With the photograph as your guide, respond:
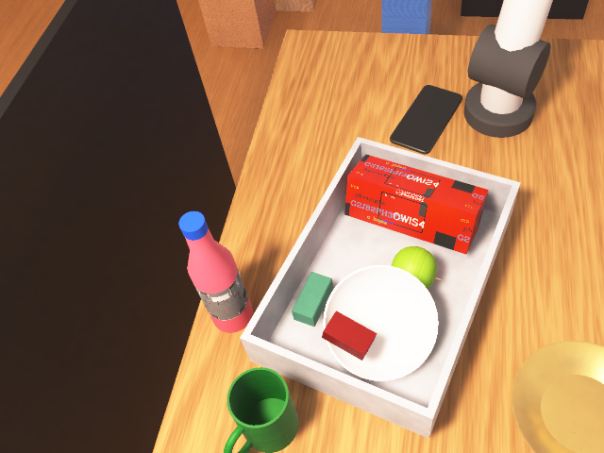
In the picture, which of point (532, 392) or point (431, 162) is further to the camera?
point (431, 162)

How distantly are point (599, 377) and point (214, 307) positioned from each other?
0.509 m

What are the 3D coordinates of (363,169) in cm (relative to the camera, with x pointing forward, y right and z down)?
(91.8, 9.3, -8.6)

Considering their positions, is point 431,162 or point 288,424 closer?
point 288,424

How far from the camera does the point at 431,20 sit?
264.1 cm

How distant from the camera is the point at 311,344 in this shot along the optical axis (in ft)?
2.791

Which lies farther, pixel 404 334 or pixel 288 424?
pixel 404 334

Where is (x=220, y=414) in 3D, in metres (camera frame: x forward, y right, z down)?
(0.811, -0.108, 0.249)

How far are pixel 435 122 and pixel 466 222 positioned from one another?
0.908 feet

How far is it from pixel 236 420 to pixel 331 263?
0.993 feet

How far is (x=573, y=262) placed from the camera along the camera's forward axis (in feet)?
2.890

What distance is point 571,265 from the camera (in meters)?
0.879

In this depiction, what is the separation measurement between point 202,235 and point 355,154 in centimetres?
33.7

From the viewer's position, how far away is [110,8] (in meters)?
1.039

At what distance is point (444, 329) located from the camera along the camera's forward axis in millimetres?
841

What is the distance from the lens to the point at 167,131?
4.256 ft

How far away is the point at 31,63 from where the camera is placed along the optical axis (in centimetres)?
86.4
